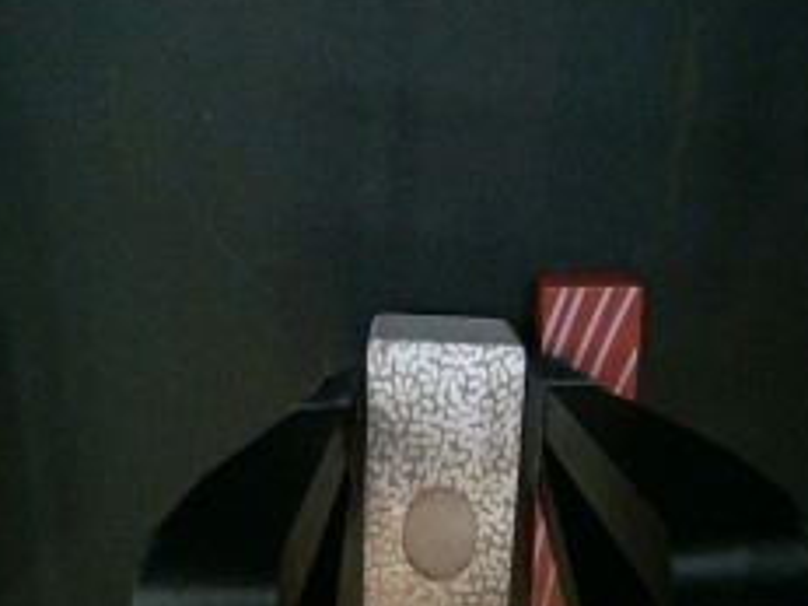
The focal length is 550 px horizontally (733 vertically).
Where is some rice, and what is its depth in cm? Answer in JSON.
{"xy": [452, 534], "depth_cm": 13.0}
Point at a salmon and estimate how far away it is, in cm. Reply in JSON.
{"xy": [599, 338], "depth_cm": 13.2}
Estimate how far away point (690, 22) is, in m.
0.125
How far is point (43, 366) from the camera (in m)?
0.166
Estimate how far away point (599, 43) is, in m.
0.128
